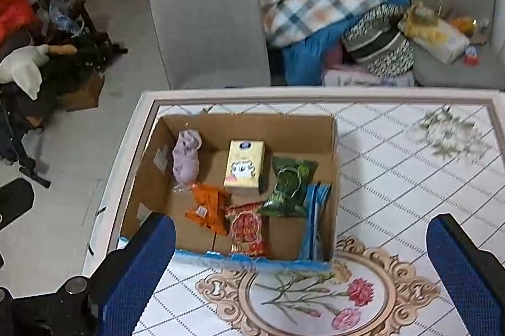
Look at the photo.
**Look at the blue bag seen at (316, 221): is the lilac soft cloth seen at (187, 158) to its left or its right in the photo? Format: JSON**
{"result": "left"}

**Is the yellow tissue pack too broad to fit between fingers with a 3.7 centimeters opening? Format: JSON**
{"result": true}

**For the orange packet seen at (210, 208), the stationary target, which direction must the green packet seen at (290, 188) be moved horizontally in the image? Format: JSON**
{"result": "left"}

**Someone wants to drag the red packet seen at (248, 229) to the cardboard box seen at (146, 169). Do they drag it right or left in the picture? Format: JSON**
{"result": "left"}

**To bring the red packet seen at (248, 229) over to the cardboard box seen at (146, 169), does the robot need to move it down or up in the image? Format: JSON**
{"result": "up"}

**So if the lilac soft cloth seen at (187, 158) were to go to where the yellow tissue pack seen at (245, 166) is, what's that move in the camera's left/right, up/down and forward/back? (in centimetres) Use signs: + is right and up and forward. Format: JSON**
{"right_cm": 10.8, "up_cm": -1.3, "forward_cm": 0.5}

